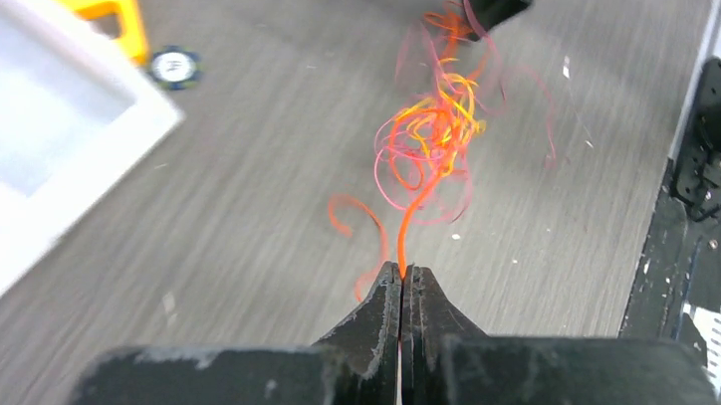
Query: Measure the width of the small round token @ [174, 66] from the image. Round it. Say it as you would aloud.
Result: Four centimetres
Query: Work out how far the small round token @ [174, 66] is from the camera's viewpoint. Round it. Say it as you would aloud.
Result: Thirty-six centimetres
